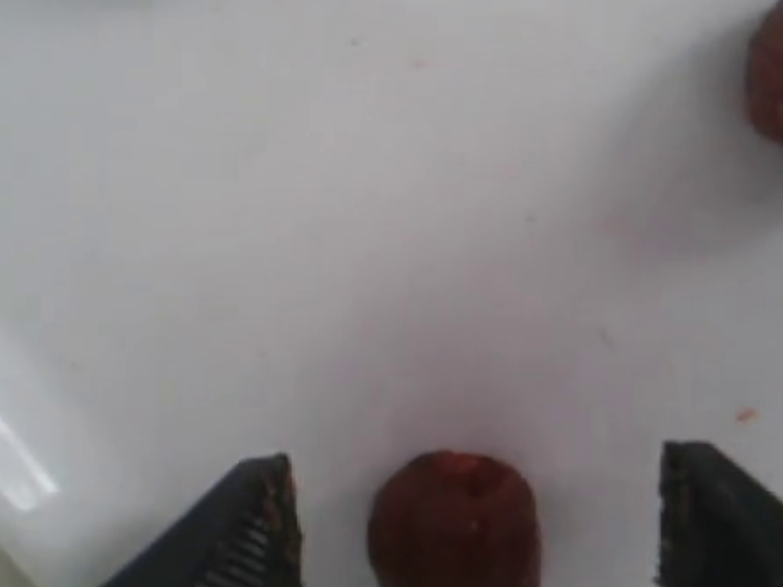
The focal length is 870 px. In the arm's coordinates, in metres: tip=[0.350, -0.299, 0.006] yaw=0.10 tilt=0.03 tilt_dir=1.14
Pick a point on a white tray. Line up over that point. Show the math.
White tray: at (356, 184)
Where the gripper would land: (473, 493)
Offset right in the image ≈ -0.016 m
Offset up in the image ≈ 0.042 m
Image right, in the arm's axes = (cos(yaw), sin(yaw)) = (cos(0.10), sin(0.10)) = (0.995, 0.100)
Image up, in the arm's axes = (-sin(yaw), cos(yaw)) = (-0.100, 0.995)
Move = offset right × image right + offset up × image up = -0.016 × (0.995, 0.100) + 0.042 × (-0.100, 0.995) = (-0.020, 0.040) m
Target = tip + move = (0.350, -0.299) + (-0.020, 0.040) = (0.330, -0.259) m
Length of the move = √((-0.020)² + 0.040²) = 0.045 m
Already lined up (within 0.02 m)? 0.045 ≥ 0.02, so no
